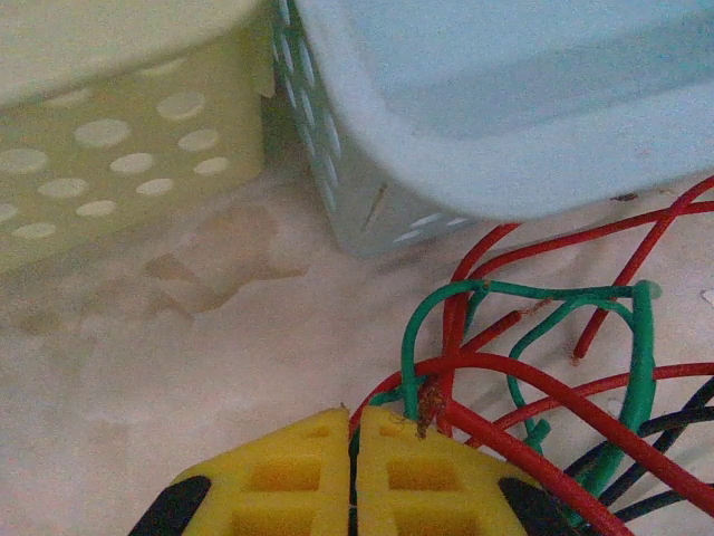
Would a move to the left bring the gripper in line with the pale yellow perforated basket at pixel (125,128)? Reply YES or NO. YES
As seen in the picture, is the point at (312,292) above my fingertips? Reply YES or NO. YES
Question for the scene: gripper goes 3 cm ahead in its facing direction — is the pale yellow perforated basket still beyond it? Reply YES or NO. NO
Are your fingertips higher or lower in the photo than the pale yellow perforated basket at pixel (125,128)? lower
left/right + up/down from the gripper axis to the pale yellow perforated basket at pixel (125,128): 4.2 cm left, then 6.0 cm up
